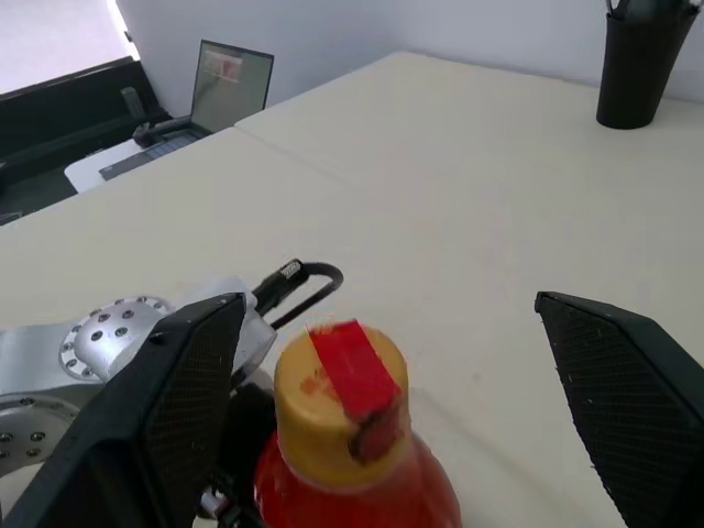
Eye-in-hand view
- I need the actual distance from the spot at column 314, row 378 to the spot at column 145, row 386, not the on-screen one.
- 1.5 in
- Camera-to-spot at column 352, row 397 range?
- 3.5 in
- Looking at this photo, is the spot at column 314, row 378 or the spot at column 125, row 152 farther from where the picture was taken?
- the spot at column 125, row 152
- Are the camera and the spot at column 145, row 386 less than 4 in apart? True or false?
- true
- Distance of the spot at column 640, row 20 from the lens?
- 18.7 in
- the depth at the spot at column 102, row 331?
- 8.4 in
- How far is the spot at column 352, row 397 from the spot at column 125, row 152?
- 45.7 in
